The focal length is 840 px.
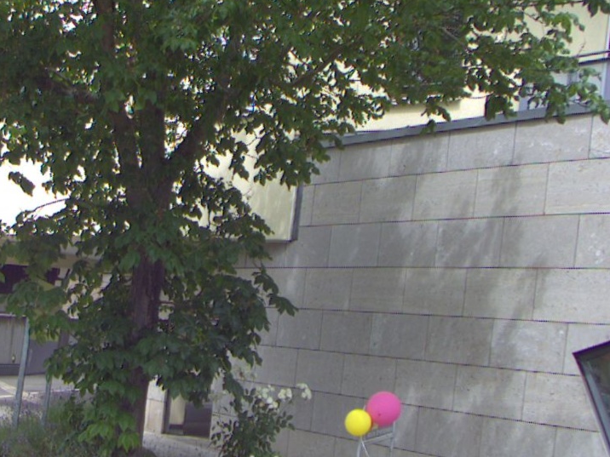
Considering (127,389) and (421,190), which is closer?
(127,389)

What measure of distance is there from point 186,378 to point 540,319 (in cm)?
408

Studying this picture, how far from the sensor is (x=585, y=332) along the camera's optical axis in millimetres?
9027

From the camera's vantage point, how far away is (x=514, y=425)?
9.24 meters

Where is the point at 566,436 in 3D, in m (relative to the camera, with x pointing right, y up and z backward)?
(2.52, -2.00, -8.93)

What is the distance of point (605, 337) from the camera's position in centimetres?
890

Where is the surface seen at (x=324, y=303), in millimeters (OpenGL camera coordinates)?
(216, -917, -10973)

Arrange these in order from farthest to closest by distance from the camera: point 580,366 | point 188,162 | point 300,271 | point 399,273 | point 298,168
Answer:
1. point 300,271
2. point 399,273
3. point 580,366
4. point 188,162
5. point 298,168

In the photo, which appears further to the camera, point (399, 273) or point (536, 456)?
point (399, 273)

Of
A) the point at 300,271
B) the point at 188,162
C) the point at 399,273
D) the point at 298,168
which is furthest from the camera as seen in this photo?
the point at 300,271

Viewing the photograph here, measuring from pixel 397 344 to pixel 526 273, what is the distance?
162 centimetres

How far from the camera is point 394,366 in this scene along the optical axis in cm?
1016

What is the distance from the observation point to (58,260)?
21.8 feet

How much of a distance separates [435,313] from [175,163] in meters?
4.16

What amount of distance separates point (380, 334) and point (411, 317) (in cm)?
44

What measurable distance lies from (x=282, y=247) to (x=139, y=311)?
172 inches

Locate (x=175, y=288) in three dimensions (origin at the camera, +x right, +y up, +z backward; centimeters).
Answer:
(-119, -52, -777)

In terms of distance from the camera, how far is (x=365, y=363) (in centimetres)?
1043

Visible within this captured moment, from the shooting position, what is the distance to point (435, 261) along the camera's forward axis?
1011 centimetres

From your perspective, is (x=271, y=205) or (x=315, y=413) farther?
(x=271, y=205)

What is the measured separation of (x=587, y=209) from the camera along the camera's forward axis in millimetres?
9248

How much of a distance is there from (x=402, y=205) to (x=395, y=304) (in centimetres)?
111

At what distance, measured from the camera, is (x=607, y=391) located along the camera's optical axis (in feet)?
29.3
